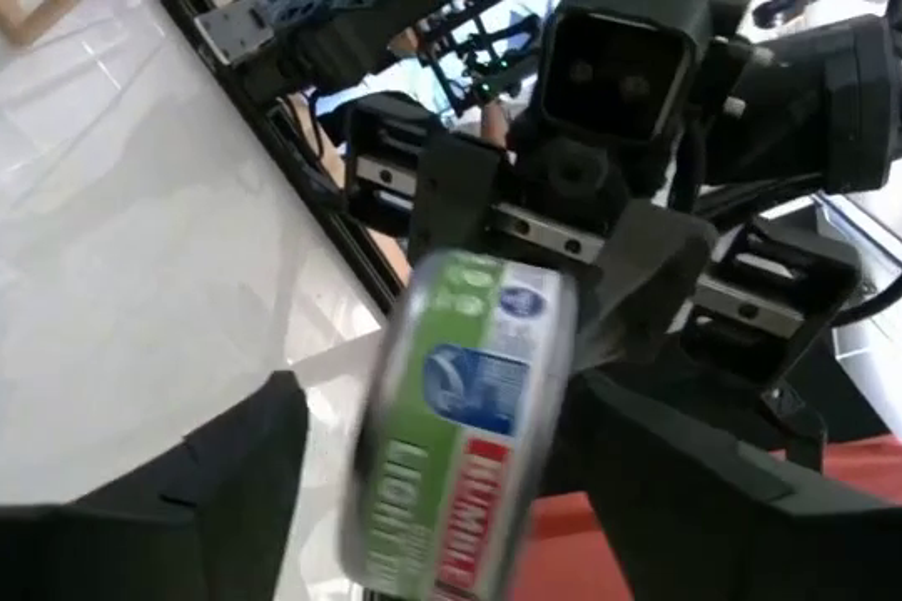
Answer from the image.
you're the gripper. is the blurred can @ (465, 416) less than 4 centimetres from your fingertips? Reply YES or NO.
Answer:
YES.
